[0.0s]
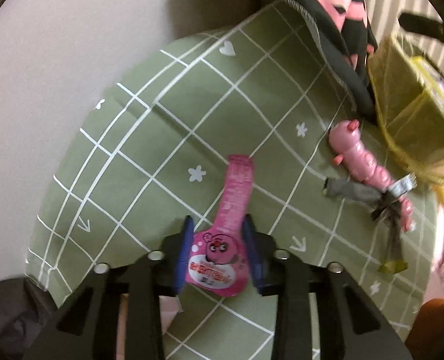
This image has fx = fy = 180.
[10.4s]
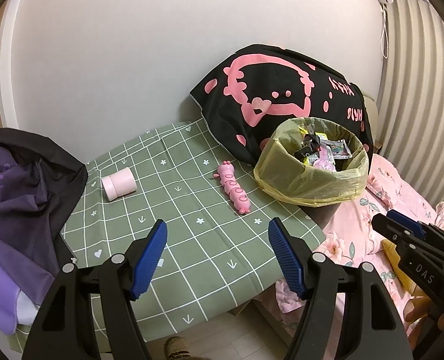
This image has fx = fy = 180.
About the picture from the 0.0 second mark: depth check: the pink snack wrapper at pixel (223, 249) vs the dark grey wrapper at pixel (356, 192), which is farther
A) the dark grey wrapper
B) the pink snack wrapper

A

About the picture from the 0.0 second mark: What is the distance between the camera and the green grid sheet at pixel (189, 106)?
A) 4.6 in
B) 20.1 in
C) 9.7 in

A

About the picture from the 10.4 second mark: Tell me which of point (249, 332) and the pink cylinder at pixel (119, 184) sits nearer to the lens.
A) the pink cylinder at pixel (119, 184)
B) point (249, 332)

A

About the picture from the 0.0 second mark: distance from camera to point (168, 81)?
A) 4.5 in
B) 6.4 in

A

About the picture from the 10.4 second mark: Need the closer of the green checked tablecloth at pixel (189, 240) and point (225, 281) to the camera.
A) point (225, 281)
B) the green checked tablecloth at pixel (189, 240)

A

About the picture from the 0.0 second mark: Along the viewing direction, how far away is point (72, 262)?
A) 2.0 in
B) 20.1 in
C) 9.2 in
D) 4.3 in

D

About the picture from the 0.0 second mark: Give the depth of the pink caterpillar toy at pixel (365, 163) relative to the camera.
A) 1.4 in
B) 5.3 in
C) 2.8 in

B

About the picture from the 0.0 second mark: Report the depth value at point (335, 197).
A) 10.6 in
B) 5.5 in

B

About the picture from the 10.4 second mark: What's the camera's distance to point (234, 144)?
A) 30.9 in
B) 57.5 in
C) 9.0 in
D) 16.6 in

D

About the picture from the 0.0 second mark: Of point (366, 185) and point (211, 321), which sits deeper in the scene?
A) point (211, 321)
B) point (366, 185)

B

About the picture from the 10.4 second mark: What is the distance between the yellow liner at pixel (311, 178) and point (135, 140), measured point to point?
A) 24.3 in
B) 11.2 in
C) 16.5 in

C

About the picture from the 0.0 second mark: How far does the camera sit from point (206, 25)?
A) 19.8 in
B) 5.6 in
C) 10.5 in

B

